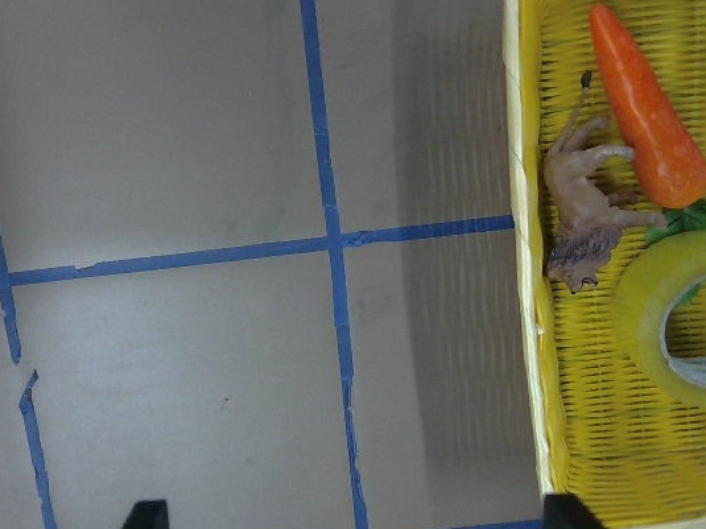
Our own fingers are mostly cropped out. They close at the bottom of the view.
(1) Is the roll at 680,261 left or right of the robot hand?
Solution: right
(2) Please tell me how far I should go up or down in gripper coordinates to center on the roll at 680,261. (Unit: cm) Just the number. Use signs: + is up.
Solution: 5.0
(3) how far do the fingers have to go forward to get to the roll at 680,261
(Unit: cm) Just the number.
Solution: 23.1
